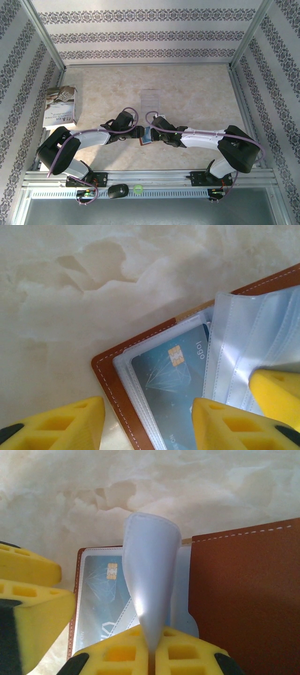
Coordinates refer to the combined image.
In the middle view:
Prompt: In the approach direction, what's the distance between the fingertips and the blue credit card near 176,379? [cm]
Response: 2.3

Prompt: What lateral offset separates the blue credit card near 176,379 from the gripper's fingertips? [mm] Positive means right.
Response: 17

